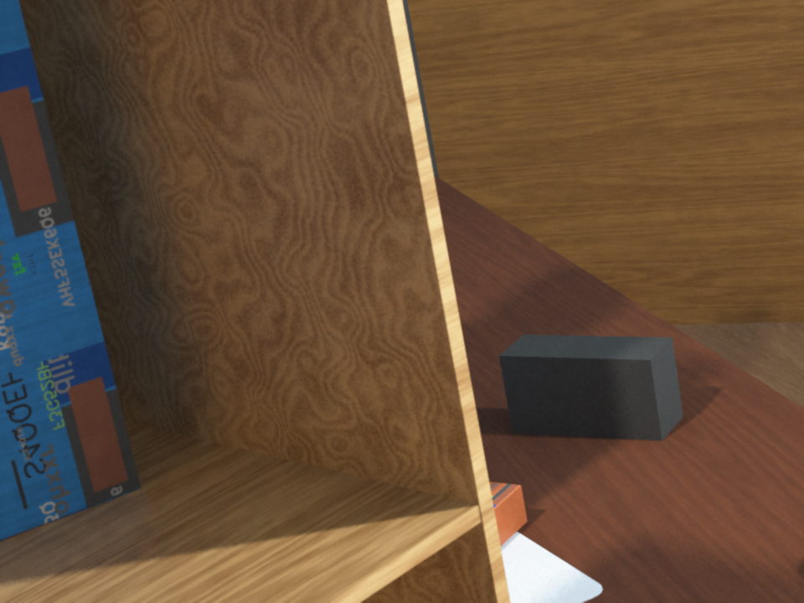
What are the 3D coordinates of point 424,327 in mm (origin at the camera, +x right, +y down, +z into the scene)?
(7, 8, 542)

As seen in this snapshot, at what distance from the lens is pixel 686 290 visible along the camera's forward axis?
13.271 ft

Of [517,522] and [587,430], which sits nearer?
[517,522]

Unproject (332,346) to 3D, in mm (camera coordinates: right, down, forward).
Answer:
(-24, 16, 578)

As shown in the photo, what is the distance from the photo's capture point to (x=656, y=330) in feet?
4.505

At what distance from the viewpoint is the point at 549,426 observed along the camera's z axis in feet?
3.960

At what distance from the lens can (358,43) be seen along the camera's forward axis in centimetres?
51.7

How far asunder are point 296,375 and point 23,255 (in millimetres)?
105

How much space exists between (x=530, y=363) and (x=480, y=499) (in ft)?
2.118

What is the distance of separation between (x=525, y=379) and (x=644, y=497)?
0.153 metres

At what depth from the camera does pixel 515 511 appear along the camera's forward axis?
1.067 metres

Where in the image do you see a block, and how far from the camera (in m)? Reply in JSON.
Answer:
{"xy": [592, 386], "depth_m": 1.176}

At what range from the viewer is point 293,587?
522mm

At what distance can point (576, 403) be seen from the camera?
3.898 feet

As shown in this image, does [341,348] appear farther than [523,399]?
No

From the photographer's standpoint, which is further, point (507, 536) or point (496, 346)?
point (496, 346)

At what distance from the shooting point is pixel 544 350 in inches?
47.25

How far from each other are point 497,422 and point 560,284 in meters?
0.311
